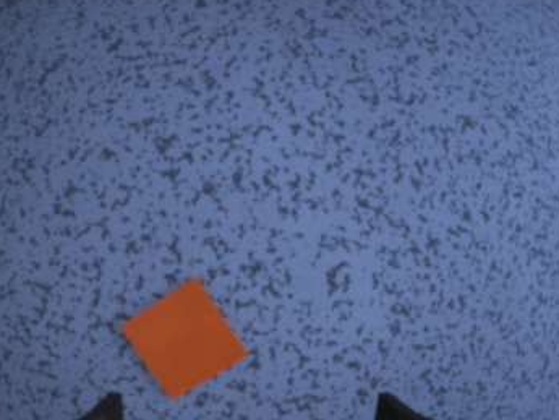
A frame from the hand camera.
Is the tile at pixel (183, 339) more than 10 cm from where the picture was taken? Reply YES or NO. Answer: YES.
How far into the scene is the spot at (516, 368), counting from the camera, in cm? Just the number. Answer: 25.6
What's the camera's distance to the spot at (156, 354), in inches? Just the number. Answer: 8.5
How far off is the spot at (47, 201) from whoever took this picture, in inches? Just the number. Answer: 8.9
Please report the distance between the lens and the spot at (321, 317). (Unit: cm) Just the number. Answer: 24.0
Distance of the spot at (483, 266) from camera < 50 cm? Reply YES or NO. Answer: YES.
